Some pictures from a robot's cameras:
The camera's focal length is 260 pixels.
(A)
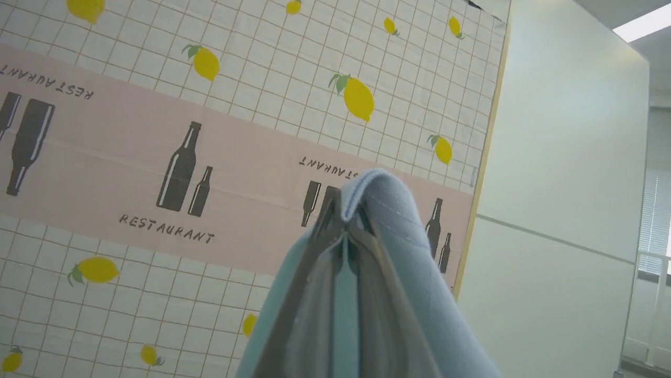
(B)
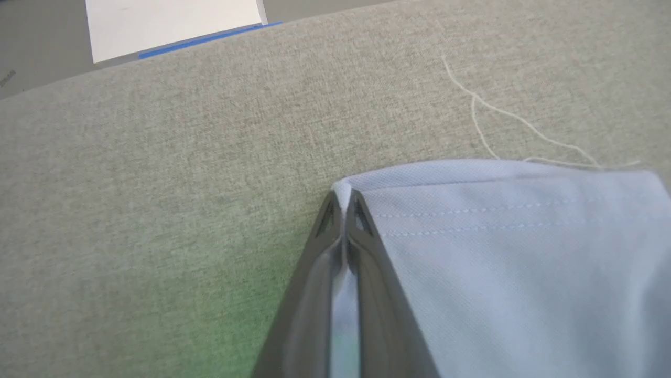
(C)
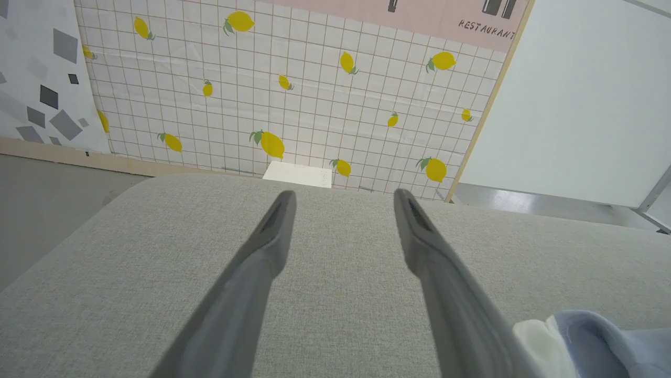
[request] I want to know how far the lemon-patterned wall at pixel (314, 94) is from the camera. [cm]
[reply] Approximately 80.5 centimetres.
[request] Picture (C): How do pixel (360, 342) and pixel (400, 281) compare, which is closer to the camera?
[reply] Pixel (360, 342).
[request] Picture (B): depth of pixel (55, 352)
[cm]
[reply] Approximately 9.1 centimetres.
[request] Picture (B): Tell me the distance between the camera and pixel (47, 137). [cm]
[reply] Approximately 10.6 centimetres.
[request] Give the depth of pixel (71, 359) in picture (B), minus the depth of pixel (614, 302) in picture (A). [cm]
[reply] -89.2 centimetres.
